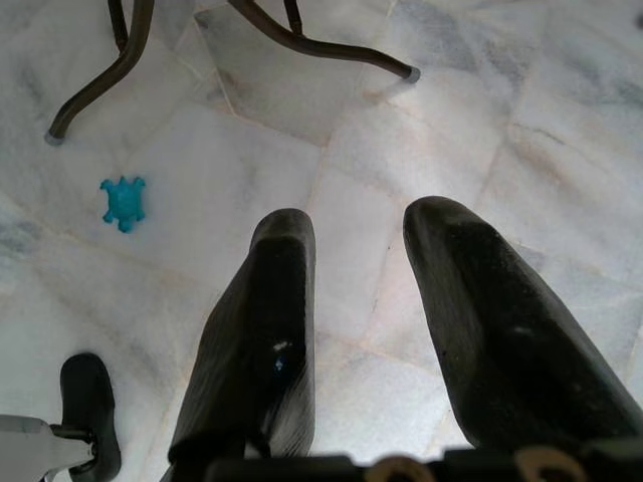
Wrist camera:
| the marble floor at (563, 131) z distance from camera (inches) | 28.3 |
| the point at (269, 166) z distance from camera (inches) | 27.1 |
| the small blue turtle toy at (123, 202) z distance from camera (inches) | 25.7 |
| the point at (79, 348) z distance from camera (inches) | 25.0 |
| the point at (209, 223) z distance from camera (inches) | 26.3 |
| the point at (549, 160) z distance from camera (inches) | 27.9 |
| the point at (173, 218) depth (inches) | 26.2 |
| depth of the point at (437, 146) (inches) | 27.7 |
